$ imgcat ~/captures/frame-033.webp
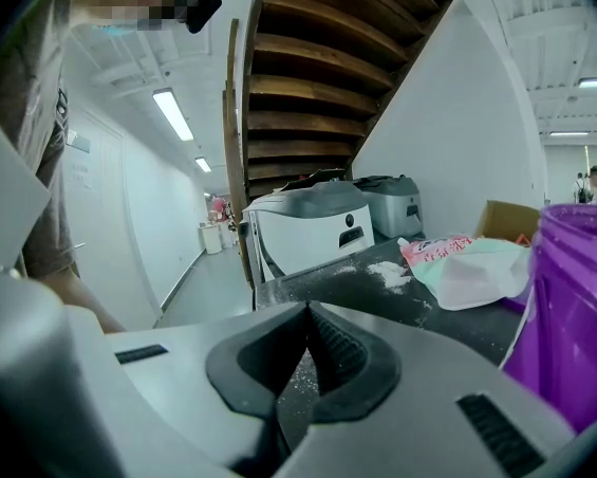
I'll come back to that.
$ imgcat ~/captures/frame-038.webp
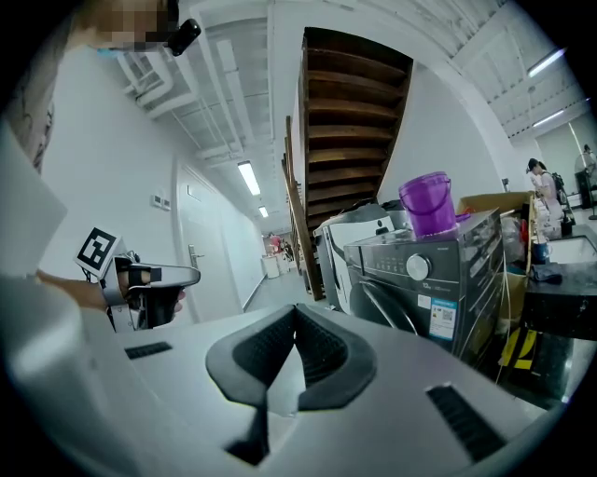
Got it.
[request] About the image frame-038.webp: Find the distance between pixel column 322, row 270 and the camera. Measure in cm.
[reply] 140.0
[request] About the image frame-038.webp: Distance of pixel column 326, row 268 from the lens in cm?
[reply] 128.7
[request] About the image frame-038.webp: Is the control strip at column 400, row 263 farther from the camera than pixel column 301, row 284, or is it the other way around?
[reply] pixel column 301, row 284
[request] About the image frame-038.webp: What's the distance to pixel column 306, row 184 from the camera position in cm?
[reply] 167.4
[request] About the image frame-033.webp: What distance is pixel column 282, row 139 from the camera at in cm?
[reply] 130.3
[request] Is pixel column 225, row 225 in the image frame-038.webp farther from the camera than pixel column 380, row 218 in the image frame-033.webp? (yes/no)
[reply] yes
